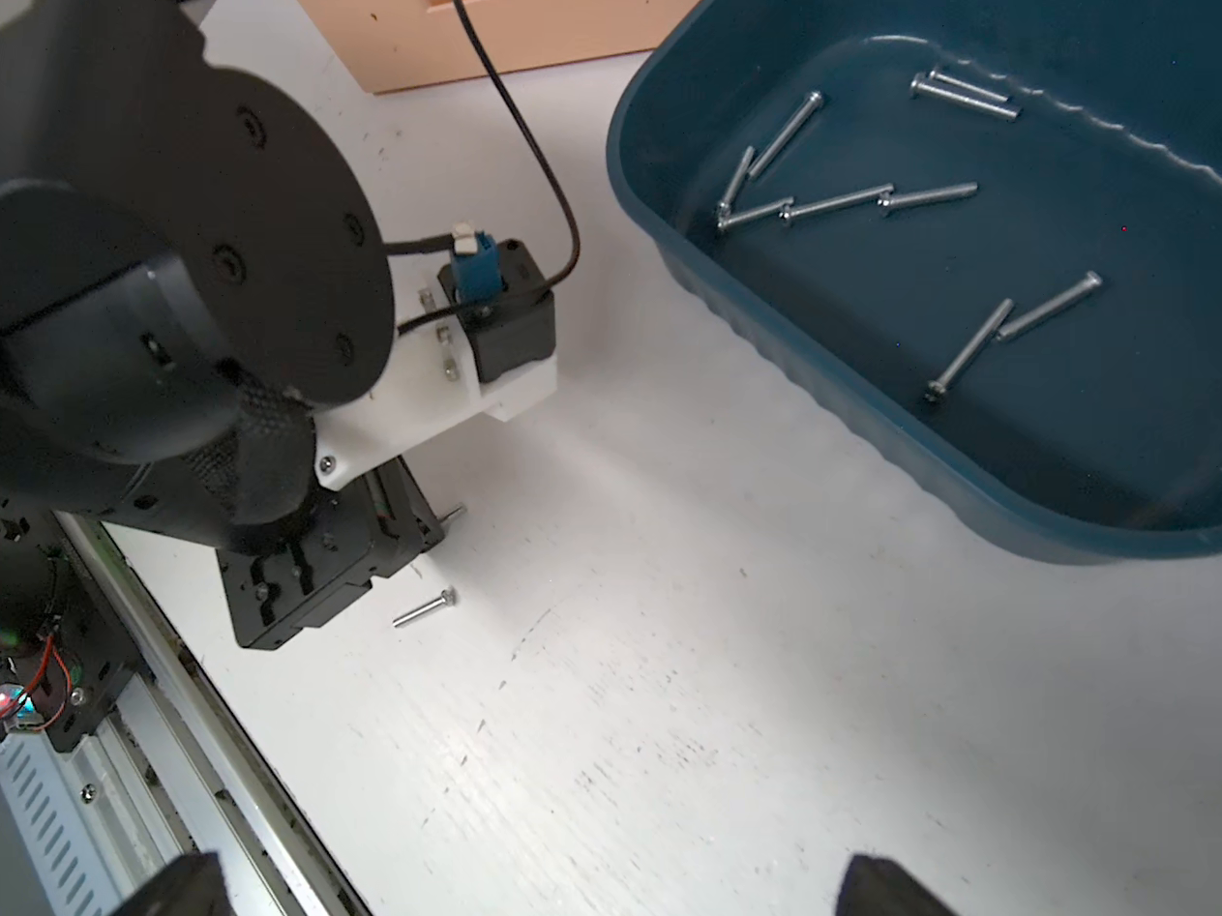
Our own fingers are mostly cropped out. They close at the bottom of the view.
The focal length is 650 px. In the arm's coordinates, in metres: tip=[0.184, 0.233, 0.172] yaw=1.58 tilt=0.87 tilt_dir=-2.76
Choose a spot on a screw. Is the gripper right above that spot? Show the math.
Screw: pixel (813, 100)
Going straight down, the gripper lands at: (698, 811)
Error right in the picture ≈ 0.076 m
Error up in the picture ≈ 0.280 m
Picture right, in the arm's axes = (cos(yaw), sin(yaw)) = (cos(1.58), sin(1.58)) = (-0.009, 1.000)
Picture up, in the arm's axes = (-sin(yaw), cos(yaw)) = (-1.000, -0.009)
Move = error right * picture right + error up * picture up = 0.076 * (-0.009, 1.000) + 0.280 * (-1.000, -0.009) = (-0.281, 0.073) m
Target = tip + move = (0.184, 0.233) + (-0.281, 0.073) = (-0.097, 0.306) m
Distance to move = sqrt((-0.281)^2 + 0.073^2) = 0.290 m
Lined up (within 0.02 m)? 0.290 >= 0.02, so no
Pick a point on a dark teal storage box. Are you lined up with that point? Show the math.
Dark teal storage box: pixel (1219, 156)
Going straight down, the gripper lands at: (698, 811)
Error right in the picture ≈ 0.194 m
Error up in the picture ≈ 0.201 m
Picture right, in the arm's axes = (cos(yaw), sin(yaw)) = (cos(1.58), sin(1.58)) = (-0.009, 1.000)
Picture up, in the arm's axes = (-sin(yaw), cos(yaw)) = (-1.000, -0.009)
Move = error right * picture right + error up * picture up = 0.194 * (-0.009, 1.000) + 0.201 * (-1.000, -0.009) = (-0.203, 0.192) m
Target = tip + move = (0.184, 0.233) + (-0.203, 0.192) = (-0.019, 0.425) m
Distance to move = sqrt((-0.203)^2 + 0.192^2) = 0.279 m
Lined up (within 0.02 m)? 0.279 >= 0.02, so no
